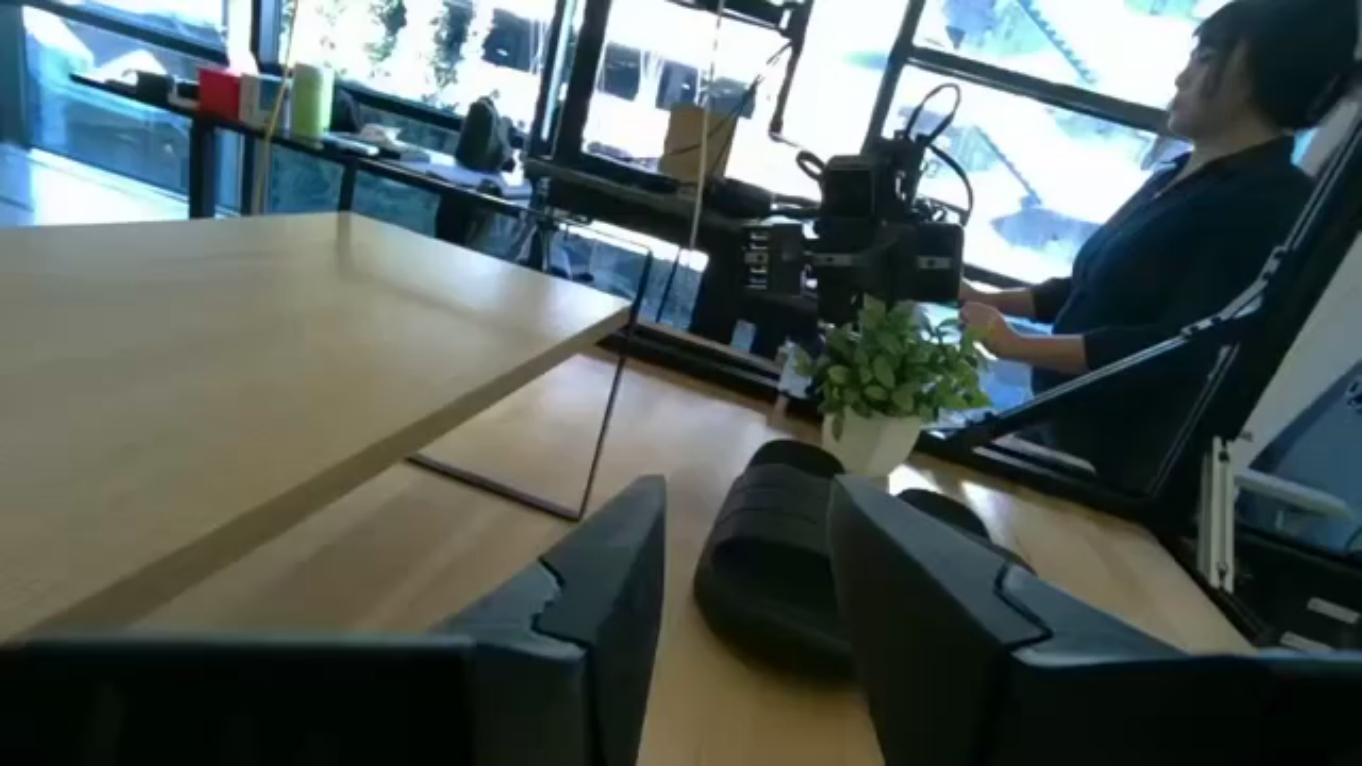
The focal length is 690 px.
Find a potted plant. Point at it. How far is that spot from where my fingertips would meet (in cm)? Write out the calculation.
Where the fingertips would meet: at (751, 511), depth ≈ 11.0 cm
Potted plant: at (890, 373), depth ≈ 59.3 cm
Ahead = object depth - fingertip depth = 59.3 - 11.0 = 48.3 cm
Right of the fingertips ≈ 16.5 cm
Down from the fingertips ≈ -3.4 cm
Distance = sqrt(ahead^2 + right^2 + down^2) = sqrt(48.3^2 + 16.5^2 + (-3.4)^2) = 51.2 cm
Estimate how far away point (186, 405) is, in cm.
18.4
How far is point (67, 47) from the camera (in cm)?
318.0
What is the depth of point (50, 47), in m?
3.19
